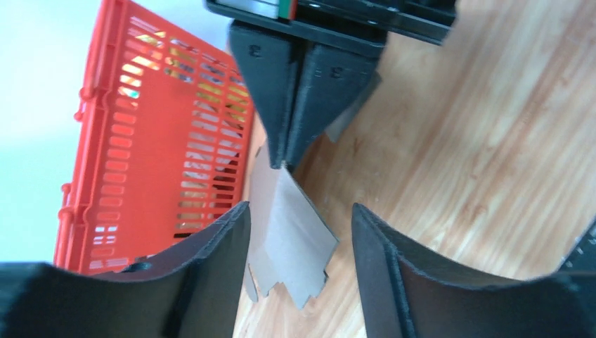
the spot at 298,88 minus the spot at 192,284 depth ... 2.2 in
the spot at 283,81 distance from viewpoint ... 4.6 in
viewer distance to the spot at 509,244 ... 8.5 in
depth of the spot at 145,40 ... 15.8 in
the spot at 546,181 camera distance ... 8.0 in
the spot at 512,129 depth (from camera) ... 8.8 in
